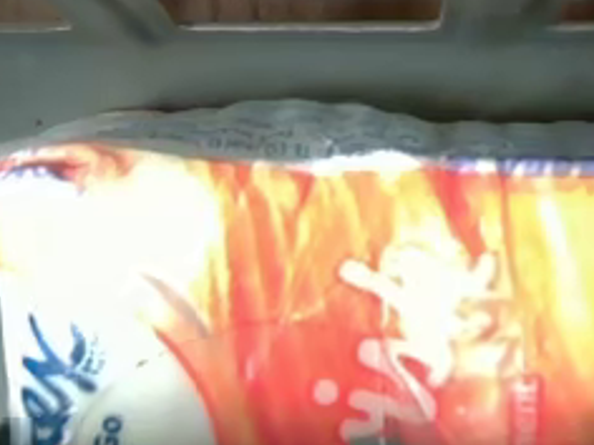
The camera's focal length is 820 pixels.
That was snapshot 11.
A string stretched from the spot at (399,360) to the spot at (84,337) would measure 2.6 cm.
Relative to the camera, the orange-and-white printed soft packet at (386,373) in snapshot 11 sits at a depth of 6.9 cm.
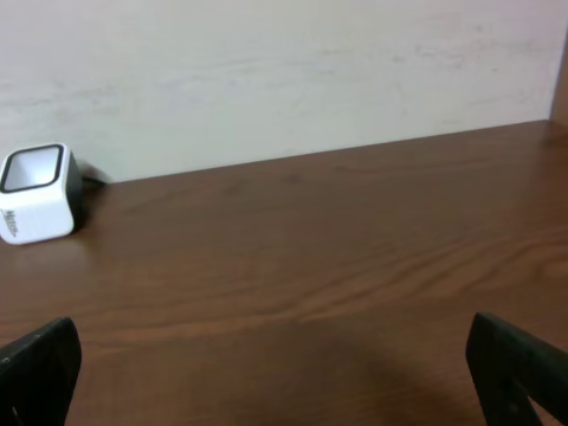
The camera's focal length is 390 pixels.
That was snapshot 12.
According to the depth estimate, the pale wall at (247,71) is 54.3 cm from the camera.
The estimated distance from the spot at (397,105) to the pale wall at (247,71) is 24.2 cm.
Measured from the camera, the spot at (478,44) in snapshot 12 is 58.8 cm away.
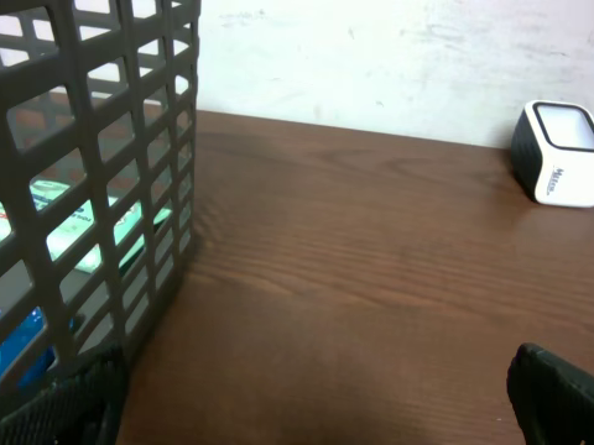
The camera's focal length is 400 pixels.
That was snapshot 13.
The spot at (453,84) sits 53.8 cm from the camera.
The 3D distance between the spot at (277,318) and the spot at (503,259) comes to 22.6 cm.
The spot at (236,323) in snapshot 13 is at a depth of 30.4 cm.
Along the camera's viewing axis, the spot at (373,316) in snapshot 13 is 31.4 cm out.
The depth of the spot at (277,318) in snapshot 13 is 30.9 cm.
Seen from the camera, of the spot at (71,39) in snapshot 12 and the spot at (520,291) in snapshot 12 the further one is the spot at (71,39) in snapshot 12.
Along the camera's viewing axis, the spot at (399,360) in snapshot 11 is 6.9 cm out.
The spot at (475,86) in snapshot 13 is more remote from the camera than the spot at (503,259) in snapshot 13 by 16.0 cm.
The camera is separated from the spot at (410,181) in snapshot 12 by 51.4 cm.
